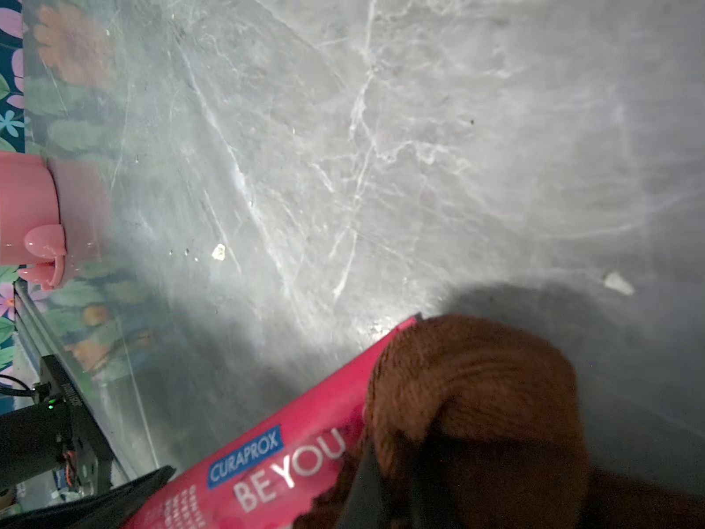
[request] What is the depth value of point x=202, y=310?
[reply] About 18cm from the camera.
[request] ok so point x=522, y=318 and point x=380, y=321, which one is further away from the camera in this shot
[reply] Point x=380, y=321 sits farther back.
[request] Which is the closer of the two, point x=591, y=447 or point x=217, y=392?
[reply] It looks like point x=591, y=447 is nearer.
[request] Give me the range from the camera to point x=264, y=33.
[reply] About 13cm from the camera.
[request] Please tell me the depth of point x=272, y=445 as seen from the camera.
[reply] Roughly 12cm from the viewpoint.
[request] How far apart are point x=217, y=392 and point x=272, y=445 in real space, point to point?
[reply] Estimated: 7cm.
